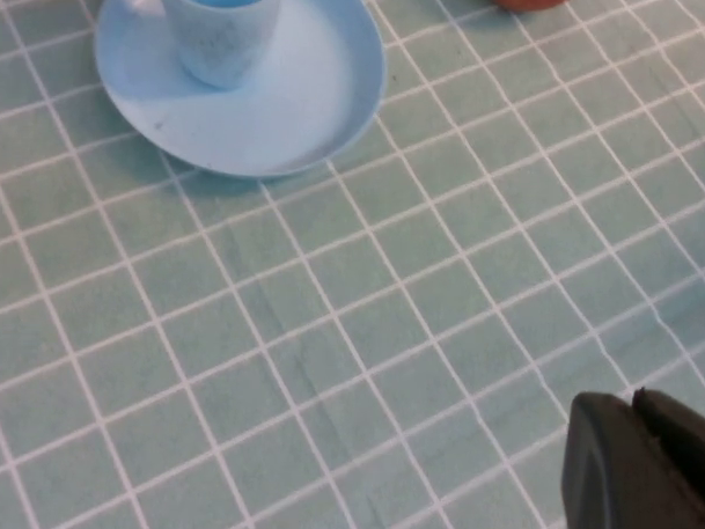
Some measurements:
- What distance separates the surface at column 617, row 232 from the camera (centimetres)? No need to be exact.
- 48 cm
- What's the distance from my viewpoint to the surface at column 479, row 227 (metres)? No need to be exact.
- 0.46 m
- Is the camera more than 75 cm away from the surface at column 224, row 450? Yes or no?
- no
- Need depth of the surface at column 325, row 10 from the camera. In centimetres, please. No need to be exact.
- 50 cm
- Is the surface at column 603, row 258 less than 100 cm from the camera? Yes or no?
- yes
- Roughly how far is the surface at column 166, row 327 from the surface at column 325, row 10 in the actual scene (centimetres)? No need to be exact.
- 25 cm
